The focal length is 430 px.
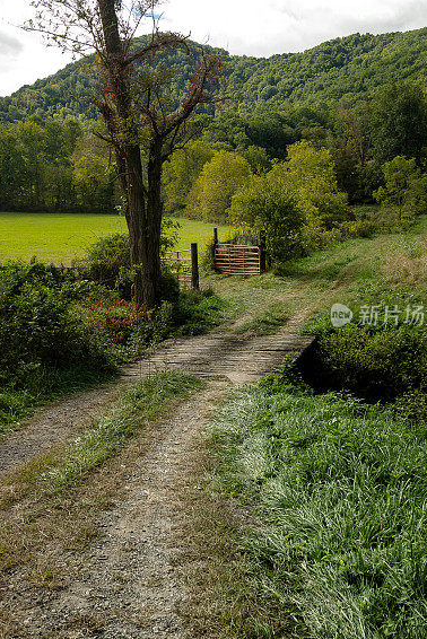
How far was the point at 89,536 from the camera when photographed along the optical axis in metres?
3.03

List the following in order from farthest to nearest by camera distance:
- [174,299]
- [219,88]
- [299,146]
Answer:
1. [299,146]
2. [174,299]
3. [219,88]

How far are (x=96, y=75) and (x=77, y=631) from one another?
8.90 meters

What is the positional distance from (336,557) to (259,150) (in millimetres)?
61100

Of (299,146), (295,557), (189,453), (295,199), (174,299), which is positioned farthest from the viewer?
(299,146)

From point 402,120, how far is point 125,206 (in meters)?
42.0

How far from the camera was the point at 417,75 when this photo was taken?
165 feet

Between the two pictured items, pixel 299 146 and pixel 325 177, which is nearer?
pixel 325 177

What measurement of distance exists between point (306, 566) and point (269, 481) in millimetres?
944

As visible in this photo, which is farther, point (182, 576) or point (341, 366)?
point (341, 366)

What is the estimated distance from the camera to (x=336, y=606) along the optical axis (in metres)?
2.16

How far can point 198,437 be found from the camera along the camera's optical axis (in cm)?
458

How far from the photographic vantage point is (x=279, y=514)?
300cm

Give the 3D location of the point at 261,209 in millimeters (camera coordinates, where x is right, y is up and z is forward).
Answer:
(1939, 4465, 17542)

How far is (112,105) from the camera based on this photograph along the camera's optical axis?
8344 mm

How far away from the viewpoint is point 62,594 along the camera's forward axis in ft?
8.19

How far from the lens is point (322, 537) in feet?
8.50

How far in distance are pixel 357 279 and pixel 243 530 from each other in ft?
41.9

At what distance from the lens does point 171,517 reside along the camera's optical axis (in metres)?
3.23

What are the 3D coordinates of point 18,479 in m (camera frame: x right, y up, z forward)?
(-1.70, -1.39, 3.77)

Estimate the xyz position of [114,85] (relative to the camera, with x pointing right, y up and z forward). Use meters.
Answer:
(-1.86, 4.40, 8.08)

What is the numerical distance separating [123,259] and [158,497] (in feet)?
31.3

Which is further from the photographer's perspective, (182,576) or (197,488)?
(197,488)
